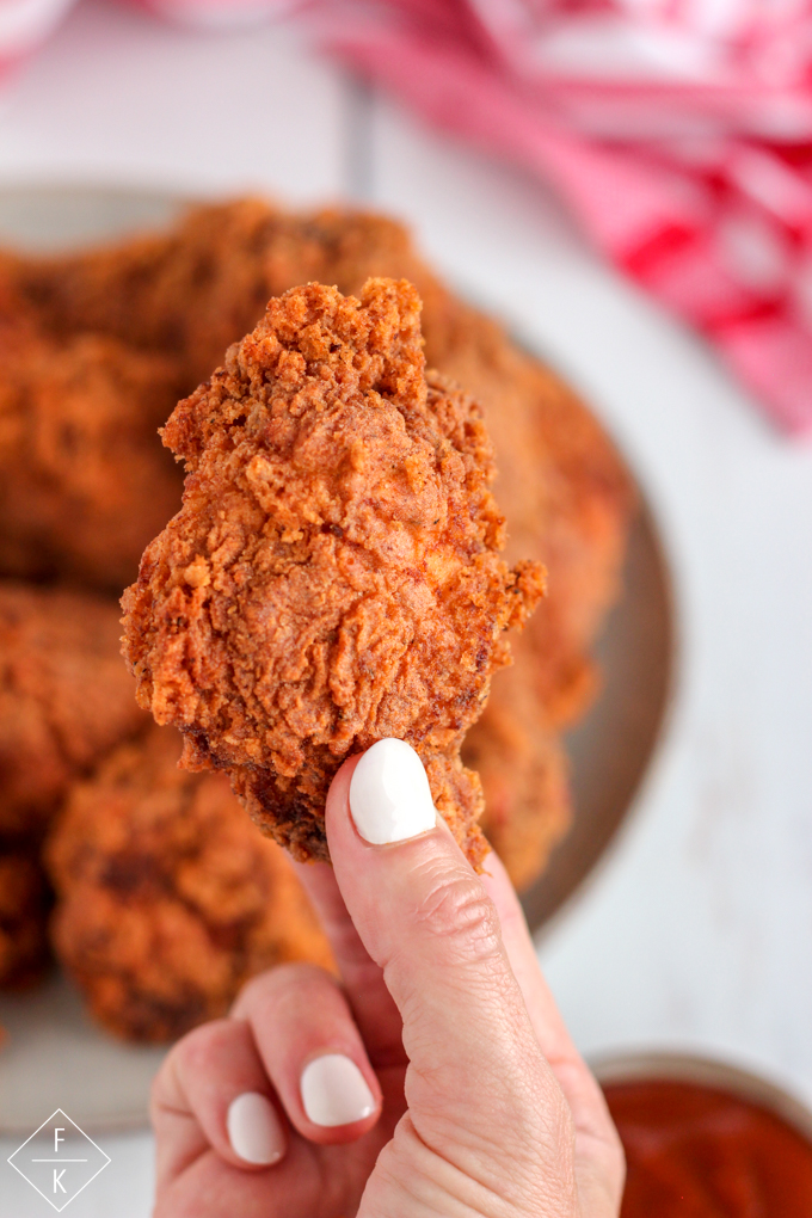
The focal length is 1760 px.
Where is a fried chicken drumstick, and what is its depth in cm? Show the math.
Pixel: (327, 561)
Edge pixels: (313, 854), (342, 299)
Apparent size = sqrt((342 - 313)^2 + (854 - 299)^2) = 556 px
Real size ≈ 8.3 cm
Depth = focal length * real size / apparent size = 1760 * 8.3 / 556 = 26.3 cm
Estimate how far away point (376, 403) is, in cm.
26.6
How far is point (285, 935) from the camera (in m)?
0.361
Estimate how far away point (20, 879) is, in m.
0.382
